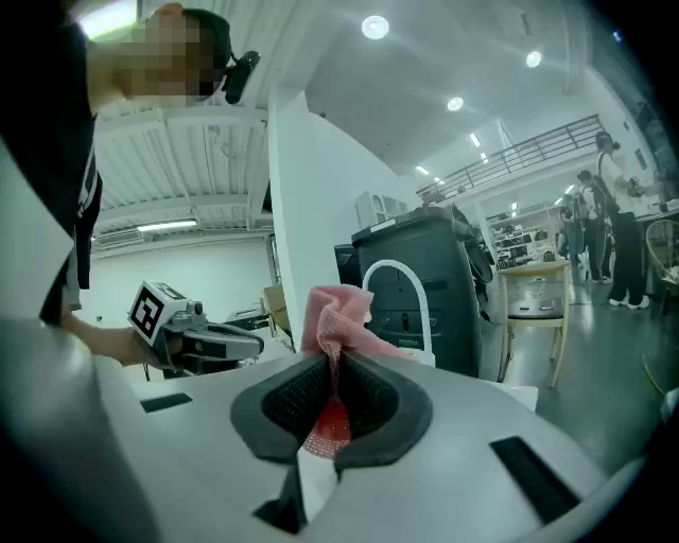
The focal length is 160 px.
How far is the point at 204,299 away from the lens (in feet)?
8.601

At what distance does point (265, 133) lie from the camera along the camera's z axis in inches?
52.47

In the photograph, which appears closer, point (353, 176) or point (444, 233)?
point (444, 233)

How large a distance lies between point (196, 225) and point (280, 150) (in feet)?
10.929

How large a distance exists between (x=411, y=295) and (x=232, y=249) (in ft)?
12.234

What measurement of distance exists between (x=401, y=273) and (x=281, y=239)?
0.597 metres

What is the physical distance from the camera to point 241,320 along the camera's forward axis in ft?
4.795

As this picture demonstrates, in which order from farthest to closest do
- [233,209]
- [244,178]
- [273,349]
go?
[233,209] → [244,178] → [273,349]

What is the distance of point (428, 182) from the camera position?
14.970 ft

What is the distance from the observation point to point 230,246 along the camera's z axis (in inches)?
125.72

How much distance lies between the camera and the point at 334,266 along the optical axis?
788 mm

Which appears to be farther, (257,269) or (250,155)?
(257,269)

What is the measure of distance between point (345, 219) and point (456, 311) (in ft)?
5.793

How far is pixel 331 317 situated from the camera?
102 millimetres

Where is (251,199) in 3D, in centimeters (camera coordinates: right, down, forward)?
(-150.2, -119.5, 244.7)

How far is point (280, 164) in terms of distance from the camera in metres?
0.717

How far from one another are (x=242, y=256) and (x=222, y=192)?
1.462 m

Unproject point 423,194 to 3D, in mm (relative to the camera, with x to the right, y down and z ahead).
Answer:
(2822, -2473, 4681)

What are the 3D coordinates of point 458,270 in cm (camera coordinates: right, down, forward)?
(48.9, 0.8, 56.4)

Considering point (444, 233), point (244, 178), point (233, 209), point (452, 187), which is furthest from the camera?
point (452, 187)

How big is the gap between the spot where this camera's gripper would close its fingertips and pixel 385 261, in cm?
30.7

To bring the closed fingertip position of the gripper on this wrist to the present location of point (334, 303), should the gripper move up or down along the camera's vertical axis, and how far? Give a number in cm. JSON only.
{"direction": "up", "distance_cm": 2.9}

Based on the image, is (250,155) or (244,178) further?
(244,178)

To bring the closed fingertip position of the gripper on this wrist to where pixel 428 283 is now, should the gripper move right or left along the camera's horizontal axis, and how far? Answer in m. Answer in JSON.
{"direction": "right", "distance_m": 0.387}

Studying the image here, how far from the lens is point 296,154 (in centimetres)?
77.0

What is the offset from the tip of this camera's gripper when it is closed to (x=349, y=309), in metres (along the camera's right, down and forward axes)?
(0.014, -0.025, 0.001)

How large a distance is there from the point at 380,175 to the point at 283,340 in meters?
2.989
